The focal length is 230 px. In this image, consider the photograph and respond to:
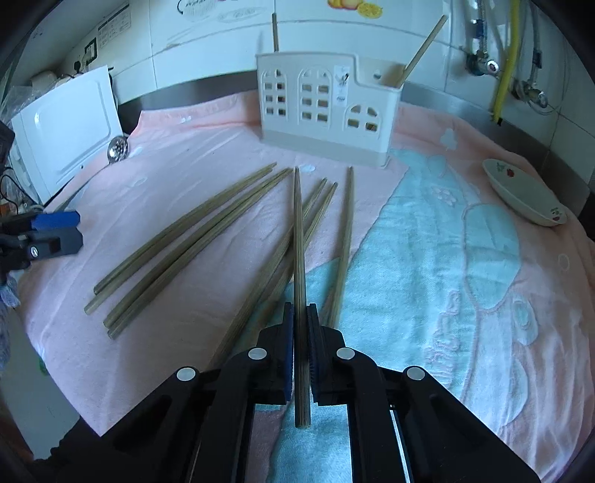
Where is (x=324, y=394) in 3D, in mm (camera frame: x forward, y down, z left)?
(64, 46, -9)

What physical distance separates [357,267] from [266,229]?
7.7cm

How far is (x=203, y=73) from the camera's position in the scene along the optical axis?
0.360 meters

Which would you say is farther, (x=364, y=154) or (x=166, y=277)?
(x=364, y=154)

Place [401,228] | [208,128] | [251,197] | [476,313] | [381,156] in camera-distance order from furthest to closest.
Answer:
[208,128]
[381,156]
[251,197]
[401,228]
[476,313]

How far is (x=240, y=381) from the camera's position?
6.4cm

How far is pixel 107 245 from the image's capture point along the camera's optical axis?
17.5 centimetres

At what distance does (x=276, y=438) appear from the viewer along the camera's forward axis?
8.5 centimetres

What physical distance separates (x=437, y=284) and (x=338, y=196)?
0.406 feet

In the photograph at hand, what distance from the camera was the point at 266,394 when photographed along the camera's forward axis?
0.215 feet

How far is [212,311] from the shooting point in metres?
0.134

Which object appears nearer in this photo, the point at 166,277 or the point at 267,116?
the point at 166,277

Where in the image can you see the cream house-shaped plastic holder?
(328, 107)

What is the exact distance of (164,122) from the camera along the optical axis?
419mm

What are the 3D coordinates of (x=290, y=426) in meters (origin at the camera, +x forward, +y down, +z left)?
(0.089, 0.086, 0.003)

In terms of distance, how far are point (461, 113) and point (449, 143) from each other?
6.9 cm

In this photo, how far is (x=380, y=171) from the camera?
259mm

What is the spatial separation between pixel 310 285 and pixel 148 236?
156mm
